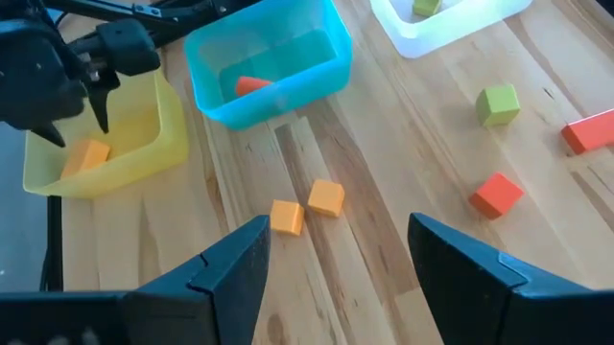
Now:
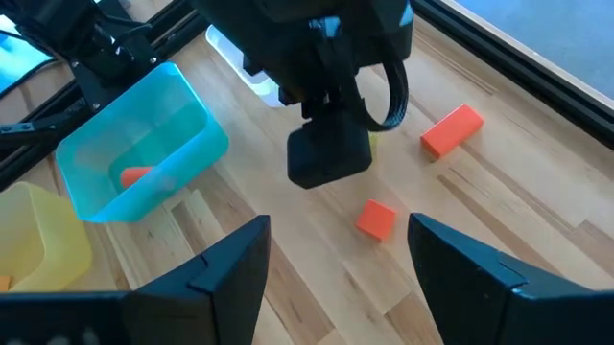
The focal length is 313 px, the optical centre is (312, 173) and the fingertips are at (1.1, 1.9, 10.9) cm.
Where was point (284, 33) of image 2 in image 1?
out of view
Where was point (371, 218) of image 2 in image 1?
[495, 191]
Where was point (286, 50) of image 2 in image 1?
out of view
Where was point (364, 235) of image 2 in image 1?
[473, 207]
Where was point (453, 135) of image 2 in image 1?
[603, 135]
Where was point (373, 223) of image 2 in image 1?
[496, 197]
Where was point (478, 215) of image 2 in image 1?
[606, 219]
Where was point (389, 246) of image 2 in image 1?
[498, 225]
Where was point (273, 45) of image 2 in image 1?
out of view
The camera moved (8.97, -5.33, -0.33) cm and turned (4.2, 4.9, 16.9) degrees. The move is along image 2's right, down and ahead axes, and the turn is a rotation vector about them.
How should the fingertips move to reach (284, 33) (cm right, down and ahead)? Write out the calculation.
Match in image 1: out of view, so can't triangulate
Depth by eye ≈ 19.2 cm
Right of the camera = (x - centre x) × depth / focal length = (284 - 312) × 19.2 / 313 = -1.7 cm
Down from the camera = (y - centre y) × depth / focal length = (33 - 173) × 19.2 / 313 = -8.6 cm
From the fingertips = (right, down, depth) - fingertips = (-1.7, -8.6, 19.2) - (1.1, 1.9, 10.9) = (-2.8, -10.5, 8.3) cm
Between the fingers? no
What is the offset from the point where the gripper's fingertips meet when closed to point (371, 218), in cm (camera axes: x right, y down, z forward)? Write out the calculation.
Match in image 1: (495, 191)
Lens distortion: small
Without the rotation = (495, 191) rotated by (-4.2, -4.9, -16.9) degrees = (462, 165)
Shift in x = 462 - 371 = 91 px
Pixels from centre = 462 - 312 = 150 px
Depth = (focal length × move right - pixels from centre × move ahead) / shift = (313 × 8.97 - 150 × (-0.33)) / 91 = (2807.61 - (-49.5)) / 91 = 2857.11 / 91 = 31.4 cm
Right of the camera = (x - centre x) × depth / focal length = (371 - 312) × 31.4 / 313 = 5.9 cm
Down from the camera = (y - centre y) × depth / focal length = (218 - 173) × 31.4 / 313 = 4.5 cm
From the fingertips = (right, down, depth) - fingertips = (5.9, 4.5, 31.4) - (1.1, 1.9, 10.9) = (4.8, 2.6, 20.5) cm
Between the fingers? no
